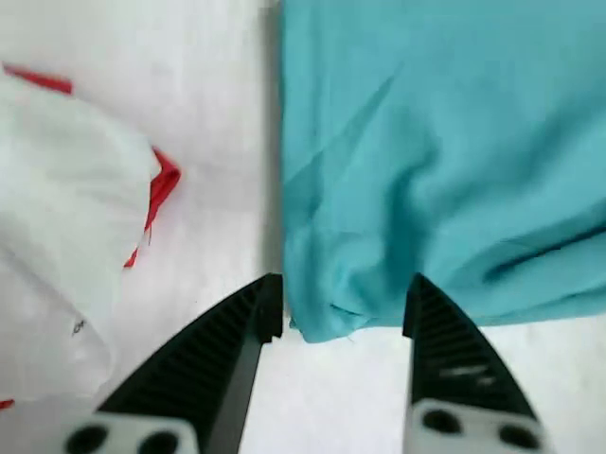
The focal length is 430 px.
The photo places the point at (263,146) at a depth of 182 millimeters.
From the lens, the point at (388,104) is about 180 millimeters away.
The photo places the point at (311,215) at a depth of 173 millimeters.
